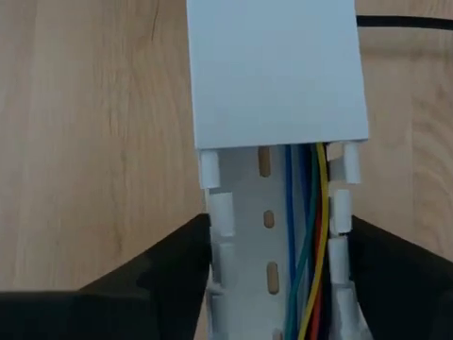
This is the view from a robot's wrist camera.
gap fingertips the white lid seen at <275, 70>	5.4 cm
